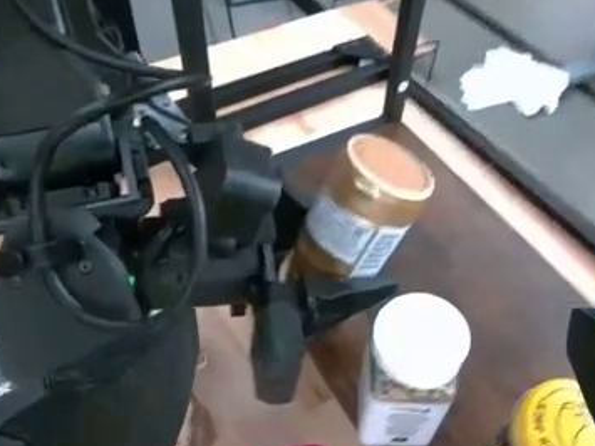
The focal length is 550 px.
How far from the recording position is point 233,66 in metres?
0.759

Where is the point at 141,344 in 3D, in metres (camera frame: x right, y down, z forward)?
(-0.025, 0.019, 0.088)

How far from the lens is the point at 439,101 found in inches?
27.26

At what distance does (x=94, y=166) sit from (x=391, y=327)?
0.520 feet

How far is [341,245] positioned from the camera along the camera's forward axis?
0.995 feet

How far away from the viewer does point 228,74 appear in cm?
74.6

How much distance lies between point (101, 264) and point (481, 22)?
98.93 inches

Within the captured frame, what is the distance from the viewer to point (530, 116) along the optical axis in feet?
6.483

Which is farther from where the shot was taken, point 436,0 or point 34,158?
point 436,0

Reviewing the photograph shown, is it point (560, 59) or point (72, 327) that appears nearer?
point (72, 327)

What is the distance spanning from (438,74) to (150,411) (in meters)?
2.208

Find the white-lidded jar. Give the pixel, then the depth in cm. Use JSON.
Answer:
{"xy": [418, 344], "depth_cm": 25.1}

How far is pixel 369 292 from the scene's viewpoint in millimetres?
325

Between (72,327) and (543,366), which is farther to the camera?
(543,366)

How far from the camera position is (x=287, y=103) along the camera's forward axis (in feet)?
2.280

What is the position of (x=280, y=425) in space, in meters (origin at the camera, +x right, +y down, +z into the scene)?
(-0.013, 0.166, 0.441)

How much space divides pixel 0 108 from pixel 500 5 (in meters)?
2.680

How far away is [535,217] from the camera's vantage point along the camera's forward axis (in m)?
0.582
